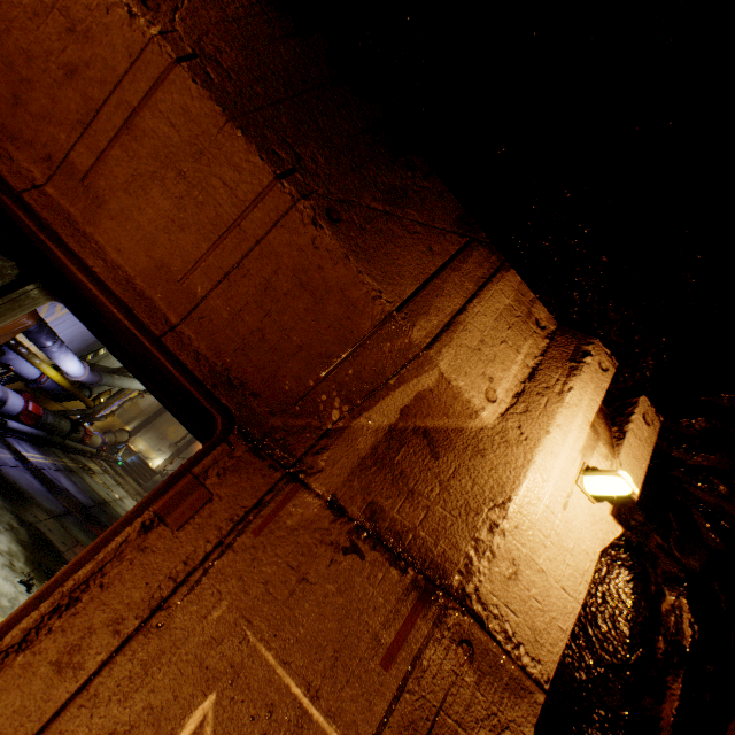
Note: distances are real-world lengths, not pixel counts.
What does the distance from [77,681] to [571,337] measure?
2.56 meters

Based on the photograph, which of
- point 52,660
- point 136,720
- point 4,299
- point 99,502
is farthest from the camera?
point 99,502

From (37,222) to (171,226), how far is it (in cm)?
66

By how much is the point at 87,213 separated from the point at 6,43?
28.6 inches

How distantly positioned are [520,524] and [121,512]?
618 inches

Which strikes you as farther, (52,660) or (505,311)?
(505,311)

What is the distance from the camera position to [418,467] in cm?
161

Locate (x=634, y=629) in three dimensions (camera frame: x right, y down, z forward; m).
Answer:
(1.03, 1.01, 1.41)

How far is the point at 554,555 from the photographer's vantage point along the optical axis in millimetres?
1503

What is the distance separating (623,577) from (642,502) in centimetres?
51

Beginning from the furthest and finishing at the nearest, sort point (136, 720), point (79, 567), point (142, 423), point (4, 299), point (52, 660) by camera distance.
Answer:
point (142, 423), point (4, 299), point (79, 567), point (52, 660), point (136, 720)

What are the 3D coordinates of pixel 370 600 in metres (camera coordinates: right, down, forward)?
(0.01, 0.82, 1.29)

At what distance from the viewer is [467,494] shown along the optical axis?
1.52m

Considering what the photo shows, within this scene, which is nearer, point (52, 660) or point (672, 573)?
point (52, 660)

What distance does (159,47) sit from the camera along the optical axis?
151 cm

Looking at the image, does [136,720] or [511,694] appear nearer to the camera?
[136,720]

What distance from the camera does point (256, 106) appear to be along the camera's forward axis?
1630 millimetres

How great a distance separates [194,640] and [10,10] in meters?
2.59

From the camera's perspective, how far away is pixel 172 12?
1573mm

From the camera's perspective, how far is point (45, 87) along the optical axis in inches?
62.4

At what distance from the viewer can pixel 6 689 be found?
1198mm

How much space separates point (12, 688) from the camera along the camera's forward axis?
120 centimetres

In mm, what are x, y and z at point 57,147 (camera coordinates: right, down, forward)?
(-1378, -979, 1636)
